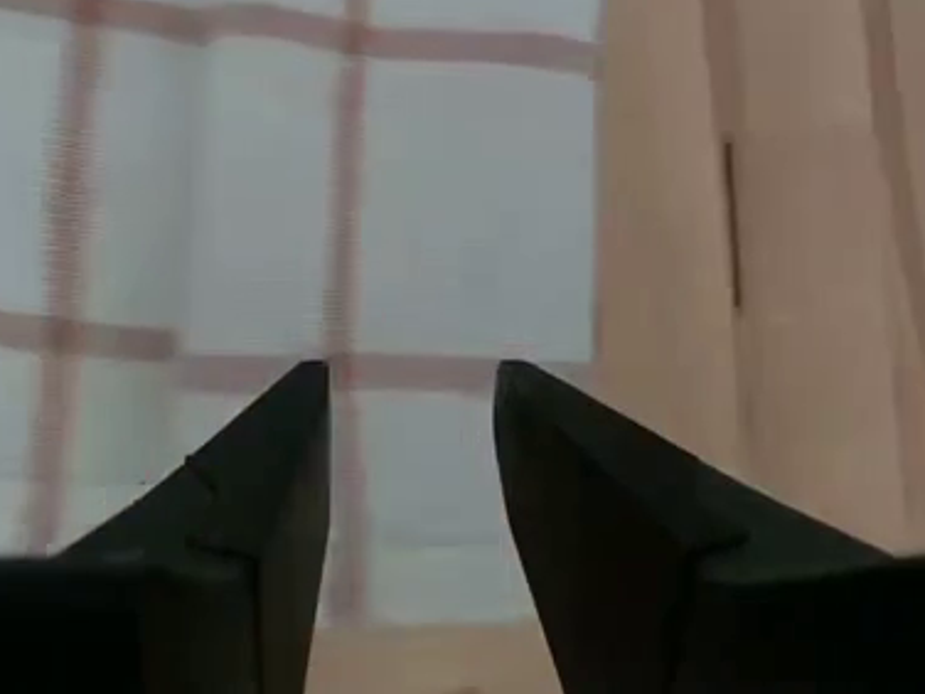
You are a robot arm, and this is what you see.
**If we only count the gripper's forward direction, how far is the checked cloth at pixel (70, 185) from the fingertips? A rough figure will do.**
roughly 6 cm

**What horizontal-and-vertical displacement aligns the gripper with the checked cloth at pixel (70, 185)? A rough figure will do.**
left 7 cm; up 2 cm

